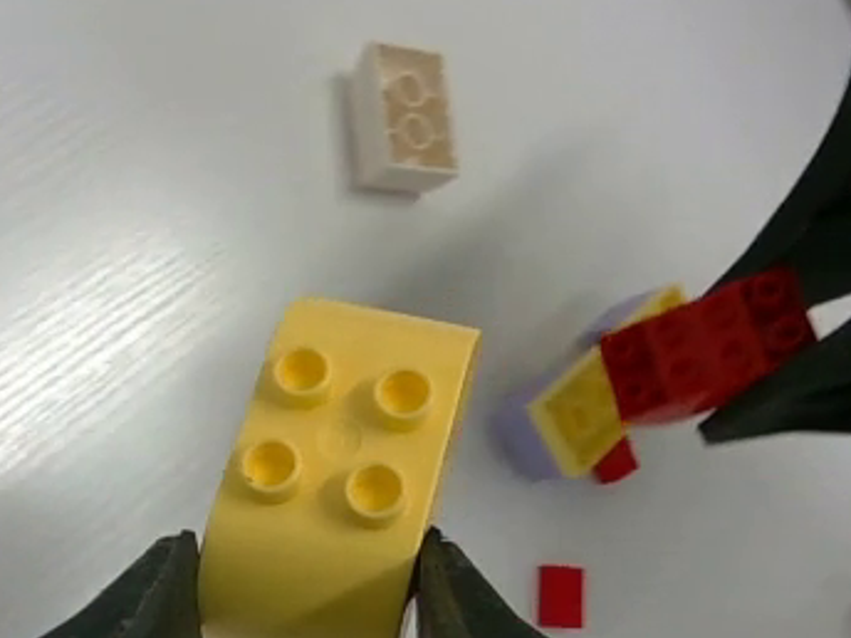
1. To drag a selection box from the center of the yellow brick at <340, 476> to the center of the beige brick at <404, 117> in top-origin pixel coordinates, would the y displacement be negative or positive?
Negative.
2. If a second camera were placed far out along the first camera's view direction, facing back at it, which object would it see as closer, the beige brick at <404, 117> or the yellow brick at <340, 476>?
The beige brick.
